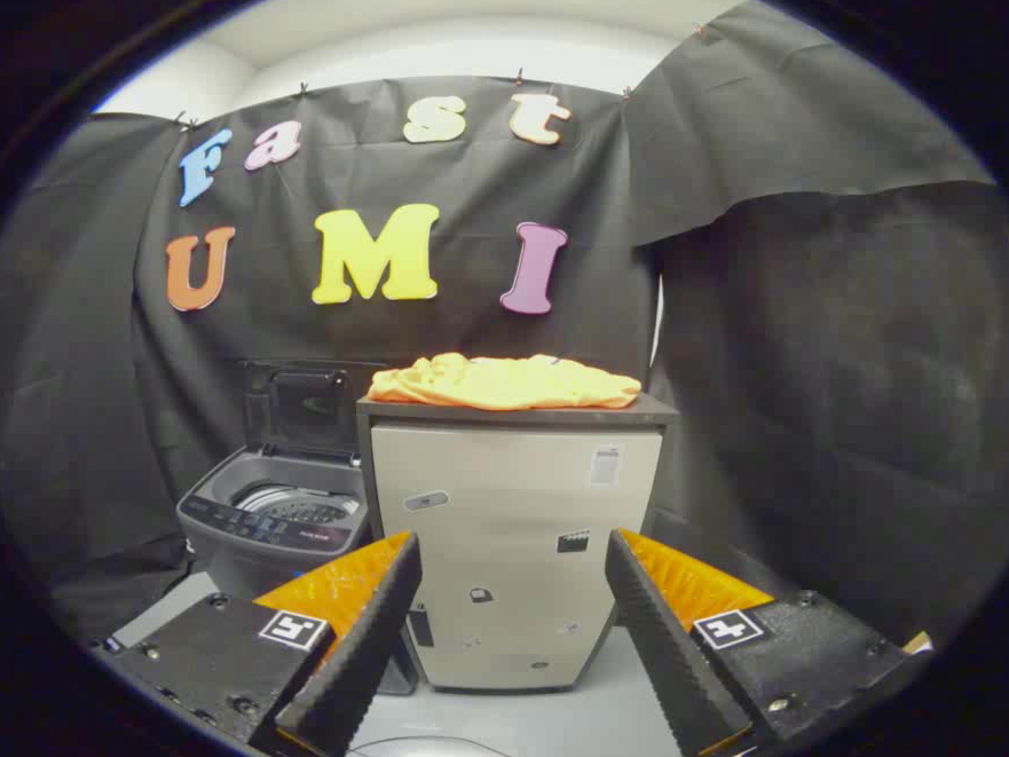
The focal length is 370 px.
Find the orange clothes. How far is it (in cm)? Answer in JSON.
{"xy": [503, 380], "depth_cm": 50.5}
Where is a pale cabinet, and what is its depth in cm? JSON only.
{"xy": [515, 550], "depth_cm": 44.4}
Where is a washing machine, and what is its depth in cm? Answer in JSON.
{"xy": [280, 520], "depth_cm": 45.3}
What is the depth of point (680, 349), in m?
0.881
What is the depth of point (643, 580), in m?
0.105
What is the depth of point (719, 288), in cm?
69.8
